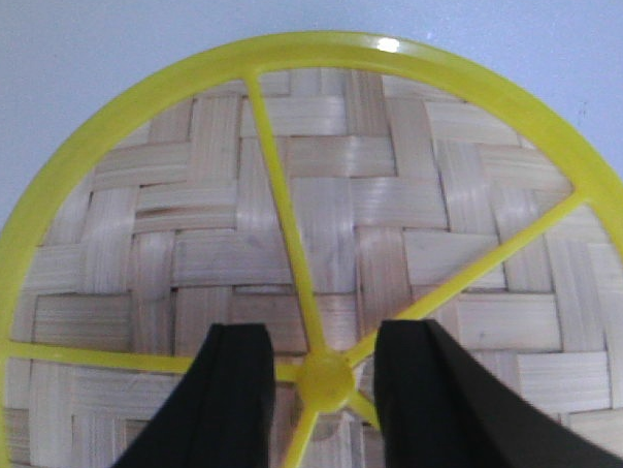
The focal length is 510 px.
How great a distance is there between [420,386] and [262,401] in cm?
2.8

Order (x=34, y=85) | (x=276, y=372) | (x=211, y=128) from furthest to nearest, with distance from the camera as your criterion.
(x=34, y=85) → (x=211, y=128) → (x=276, y=372)

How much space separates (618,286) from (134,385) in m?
0.144

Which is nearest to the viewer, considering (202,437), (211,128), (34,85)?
(202,437)

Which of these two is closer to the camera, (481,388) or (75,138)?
(481,388)

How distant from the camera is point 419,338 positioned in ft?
0.348

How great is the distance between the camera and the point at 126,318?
0.484 ft

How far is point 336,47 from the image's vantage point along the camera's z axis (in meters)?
0.169

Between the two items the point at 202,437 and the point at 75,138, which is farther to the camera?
the point at 75,138

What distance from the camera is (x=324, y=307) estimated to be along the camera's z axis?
0.483ft

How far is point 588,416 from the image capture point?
0.145m

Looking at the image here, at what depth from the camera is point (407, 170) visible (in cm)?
16.1

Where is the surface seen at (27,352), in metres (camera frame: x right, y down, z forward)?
(-0.082, 0.034, 0.149)

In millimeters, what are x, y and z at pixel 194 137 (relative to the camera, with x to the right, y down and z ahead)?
(-38, -31, 165)

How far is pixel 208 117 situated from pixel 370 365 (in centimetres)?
9.3

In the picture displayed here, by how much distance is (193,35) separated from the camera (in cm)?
33.4

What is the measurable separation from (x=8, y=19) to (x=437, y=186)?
1.084ft

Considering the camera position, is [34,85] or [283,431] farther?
[34,85]

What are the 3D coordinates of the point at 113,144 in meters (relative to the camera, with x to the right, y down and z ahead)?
(-0.064, -0.029, 0.165)

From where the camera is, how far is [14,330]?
0.151 metres

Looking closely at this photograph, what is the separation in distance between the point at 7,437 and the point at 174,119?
0.105m

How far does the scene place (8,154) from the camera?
1.069 ft

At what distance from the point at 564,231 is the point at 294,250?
84 millimetres
